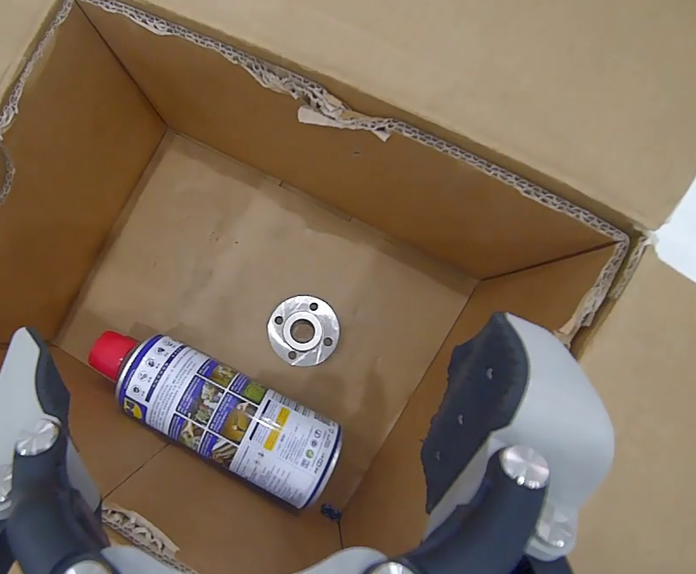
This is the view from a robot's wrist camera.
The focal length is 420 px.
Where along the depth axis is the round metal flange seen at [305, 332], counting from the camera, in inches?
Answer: Roughly 13 inches
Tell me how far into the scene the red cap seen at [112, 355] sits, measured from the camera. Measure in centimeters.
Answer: Roughly 27 centimeters
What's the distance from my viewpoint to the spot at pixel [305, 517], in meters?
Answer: Roughly 0.28 meters
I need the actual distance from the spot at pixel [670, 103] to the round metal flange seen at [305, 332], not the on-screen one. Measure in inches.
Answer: Roughly 10 inches
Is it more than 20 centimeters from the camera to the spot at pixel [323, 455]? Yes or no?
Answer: Yes
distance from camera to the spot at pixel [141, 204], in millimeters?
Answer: Roughly 330 millimeters
